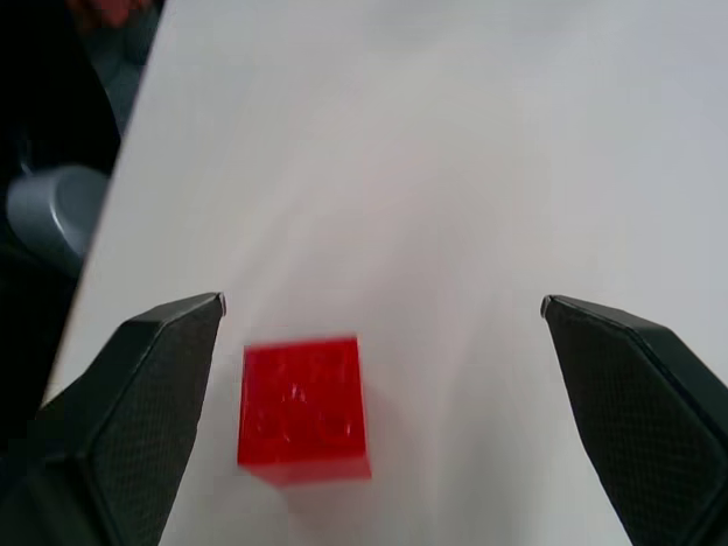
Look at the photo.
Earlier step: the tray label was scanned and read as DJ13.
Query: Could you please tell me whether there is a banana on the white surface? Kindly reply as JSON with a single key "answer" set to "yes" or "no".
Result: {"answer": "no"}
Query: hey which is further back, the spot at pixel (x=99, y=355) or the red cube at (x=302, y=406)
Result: red cube at (x=302, y=406)
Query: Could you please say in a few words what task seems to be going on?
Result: Picking up a red block
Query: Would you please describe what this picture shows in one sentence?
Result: A red, studded toy block sits on a white surface between two dark gripper fingers, with a blurry grey rounded object off to the left.
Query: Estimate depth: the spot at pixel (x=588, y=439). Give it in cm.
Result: 8.4
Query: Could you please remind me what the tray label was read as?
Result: It was DJ13
